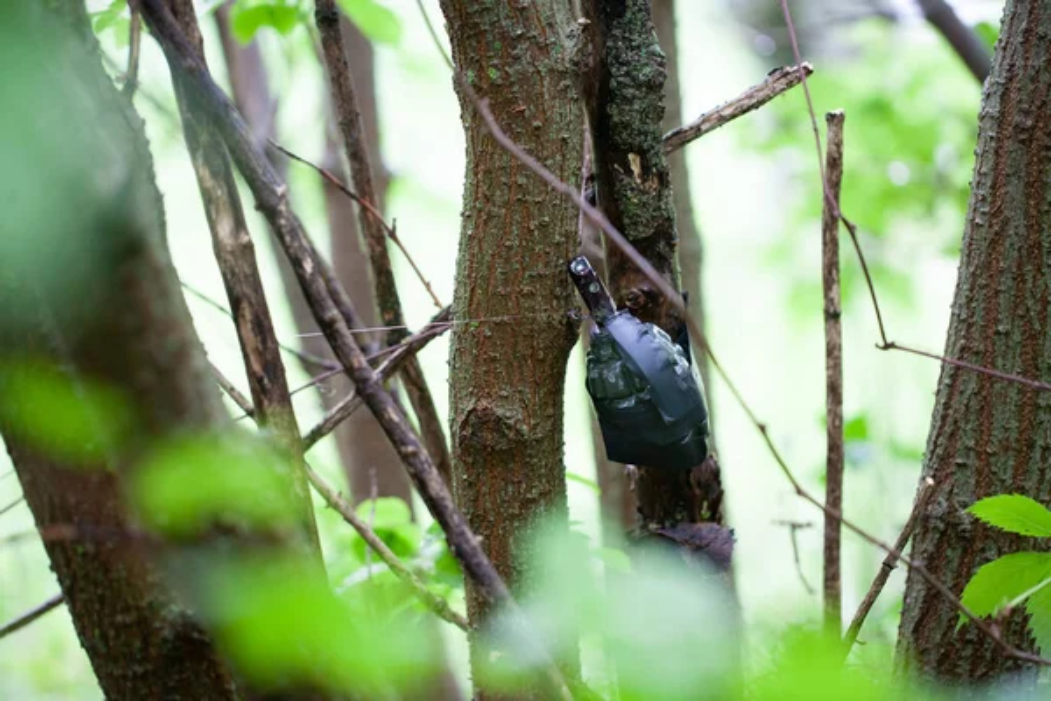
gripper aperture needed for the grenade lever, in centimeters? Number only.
1.7

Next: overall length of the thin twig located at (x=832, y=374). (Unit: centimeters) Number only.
40.4

